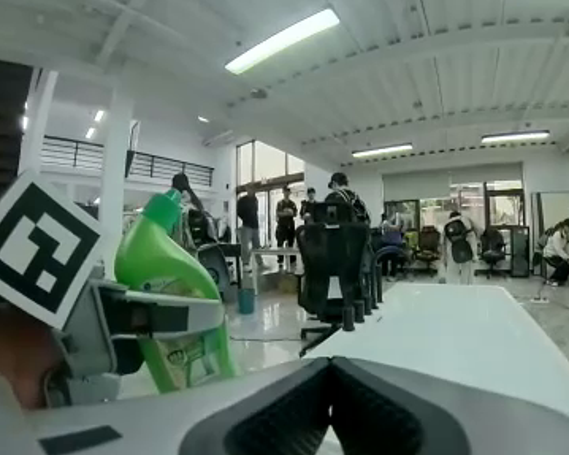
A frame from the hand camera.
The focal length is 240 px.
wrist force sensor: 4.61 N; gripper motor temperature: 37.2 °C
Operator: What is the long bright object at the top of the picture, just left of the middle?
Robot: A ceiling light
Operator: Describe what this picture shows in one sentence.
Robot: A wide-angle view of a bright white indoor workspace with people, office chairs and a white table, with gripper parts and a green bottle in the foreground.
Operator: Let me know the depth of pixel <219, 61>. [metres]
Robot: Around 2.49 m
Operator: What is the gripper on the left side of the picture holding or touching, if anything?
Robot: A green bottle
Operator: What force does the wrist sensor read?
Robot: 4.61 N
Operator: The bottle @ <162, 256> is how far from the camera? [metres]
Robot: Around 0.21 m
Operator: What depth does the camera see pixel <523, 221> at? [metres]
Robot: Around 3.32 m
